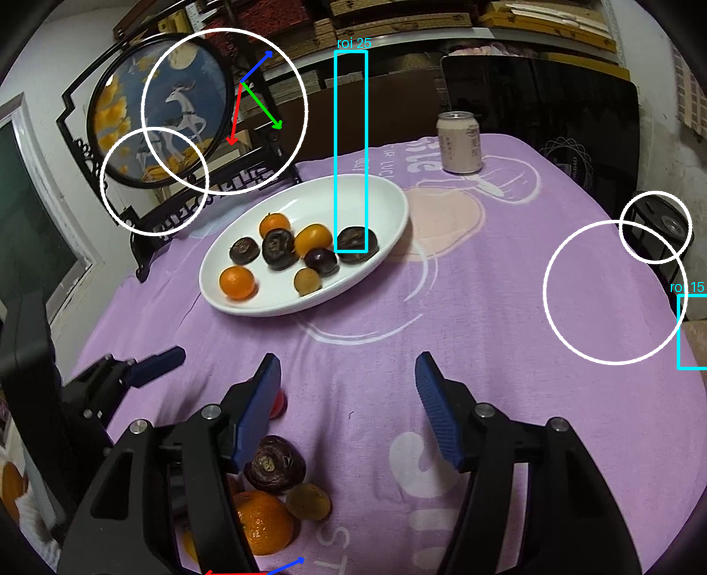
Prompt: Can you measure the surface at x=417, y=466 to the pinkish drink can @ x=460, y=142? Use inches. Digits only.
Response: 15.0

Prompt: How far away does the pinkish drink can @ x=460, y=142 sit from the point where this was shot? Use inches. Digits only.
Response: 12.6

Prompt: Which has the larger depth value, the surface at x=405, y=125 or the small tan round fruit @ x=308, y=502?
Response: surface at x=405, y=125

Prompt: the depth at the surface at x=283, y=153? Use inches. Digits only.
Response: 17.3

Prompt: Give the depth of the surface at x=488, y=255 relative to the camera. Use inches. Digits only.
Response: 9.0

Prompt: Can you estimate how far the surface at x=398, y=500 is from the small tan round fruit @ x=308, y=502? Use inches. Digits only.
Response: 2.0

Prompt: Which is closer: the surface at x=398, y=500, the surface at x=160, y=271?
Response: surface at x=398, y=500

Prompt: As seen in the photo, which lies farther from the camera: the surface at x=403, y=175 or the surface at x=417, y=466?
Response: surface at x=403, y=175

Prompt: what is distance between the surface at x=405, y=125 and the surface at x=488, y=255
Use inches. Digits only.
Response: 36.7

